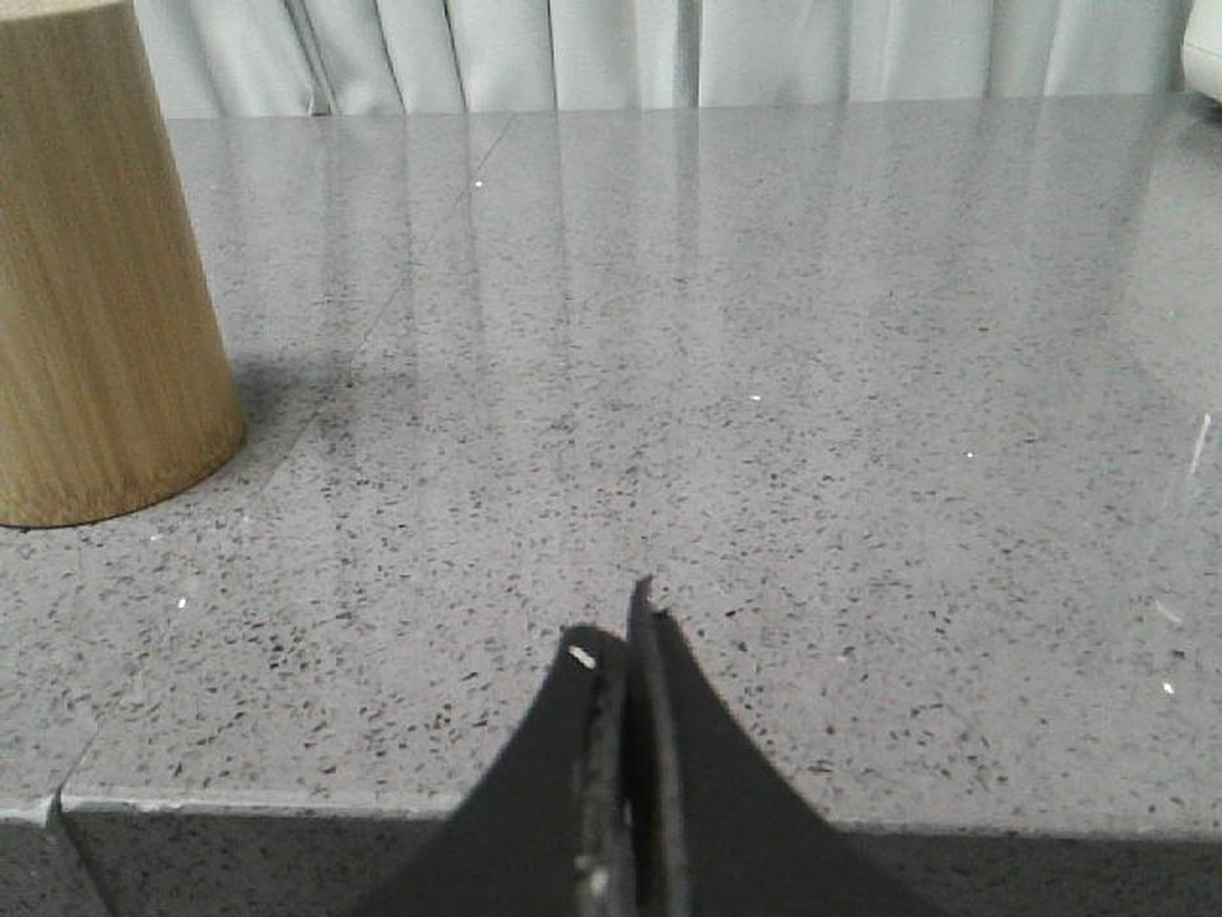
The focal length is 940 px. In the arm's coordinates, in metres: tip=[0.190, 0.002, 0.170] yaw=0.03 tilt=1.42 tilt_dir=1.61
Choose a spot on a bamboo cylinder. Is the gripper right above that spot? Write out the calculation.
Bamboo cylinder: at (102, 268)
Going straight down, the gripper lands: below the image
Offset right in the image: about -0.130 m
Offset up in the image: about 0.143 m
Image right, in the arm's axes = (cos(yaw), sin(yaw)) = (cos(0.03), sin(0.03)) = (1.000, 0.030)
Image up, in the arm's axes = (-sin(yaw), cos(yaw)) = (-0.030, 1.000)
Move = offset right * image right + offset up * image up = -0.130 * (1.000, 0.030) + 0.143 * (-0.030, 1.000) = (-0.134, 0.139) m
Goal = tip + move = (0.190, 0.002) + (-0.134, 0.139) = (0.056, 0.141) m
Length of the move = sqrt((-0.134)^2 + 0.139^2) = 0.193 m
Lined up (within 0.02 m)? 0.193 >= 0.02, so no
